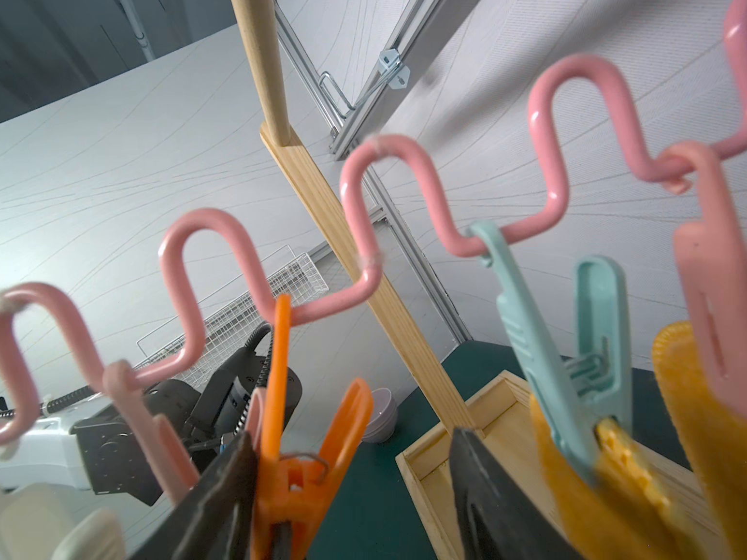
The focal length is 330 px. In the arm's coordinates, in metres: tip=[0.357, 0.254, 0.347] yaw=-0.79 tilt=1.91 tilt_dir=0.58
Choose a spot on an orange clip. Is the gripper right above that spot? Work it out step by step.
Orange clip: pixel (277, 381)
Going straight down, the gripper lands at: (349, 449)
Error right in the image ≈ -0.008 m
Error up in the image ≈ -0.002 m
Image right, in the arm's axes = (cos(yaw), sin(yaw)) = (cos(-0.79), sin(-0.79)) = (0.704, -0.710)
Image up, in the arm's axes = (-sin(yaw), cos(yaw)) = (0.710, 0.704)
Move = error right · image right + error up · image up = -0.008 · (0.704, -0.710) + (-0.002) · (0.710, 0.704) = (-0.007, 0.004) m
New position = tip + move = (0.357, 0.254) + (-0.007, 0.004) = (0.350, 0.258) m
Distance to move = √((-0.007)² + 0.004²) = 0.008 m
Lined up (within 0.02 m)? 0.008 < 0.02, so yes
